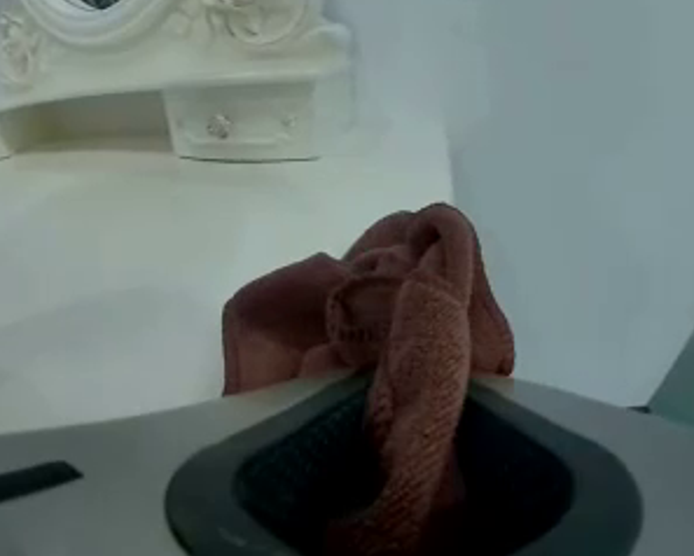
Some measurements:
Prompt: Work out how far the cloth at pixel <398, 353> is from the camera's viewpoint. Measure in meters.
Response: 0.10 m, roughly.

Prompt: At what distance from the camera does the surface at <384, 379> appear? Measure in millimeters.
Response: Estimated at 96 mm.

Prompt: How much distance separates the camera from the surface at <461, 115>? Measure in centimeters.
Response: Depth: 39 cm.

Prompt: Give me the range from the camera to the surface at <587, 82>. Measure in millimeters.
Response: I'd say 317 mm.

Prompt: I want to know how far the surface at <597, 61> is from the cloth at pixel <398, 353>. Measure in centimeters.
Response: 44 cm or so.

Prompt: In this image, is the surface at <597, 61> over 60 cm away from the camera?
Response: no

